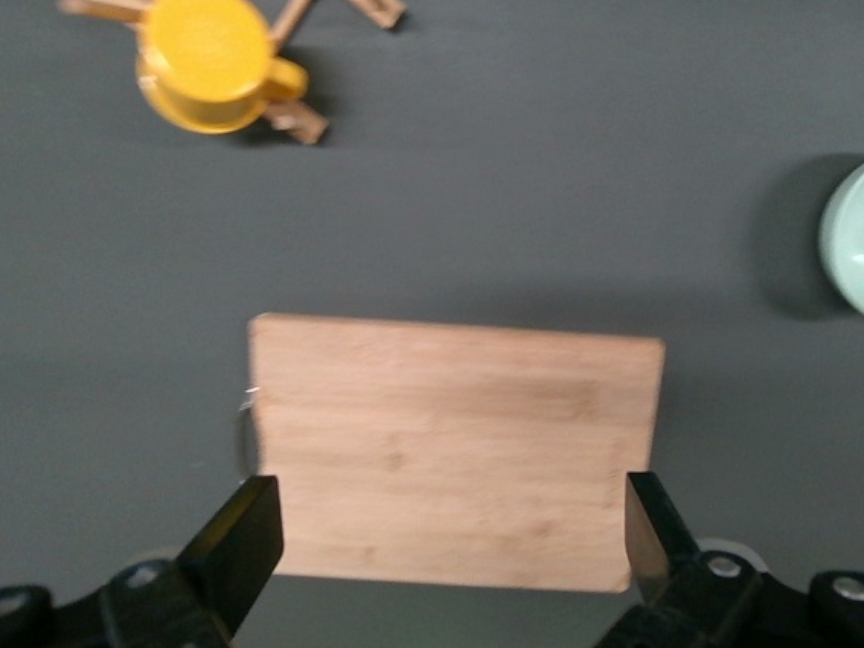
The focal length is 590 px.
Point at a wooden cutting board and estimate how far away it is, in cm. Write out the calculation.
Position in the image: (438, 453)
Edges: (260, 443), (646, 466)
Span in pixels = sqrt((646 - 260)**2 + (466 - 443)**2) = 387 px
True span ~ 32.9 cm
Depth = focal length * true span / span in pixels = 590 * 32.9 / 387 = 50.2 cm
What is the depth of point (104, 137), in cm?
44.9
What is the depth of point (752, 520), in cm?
53.1
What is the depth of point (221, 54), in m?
0.341
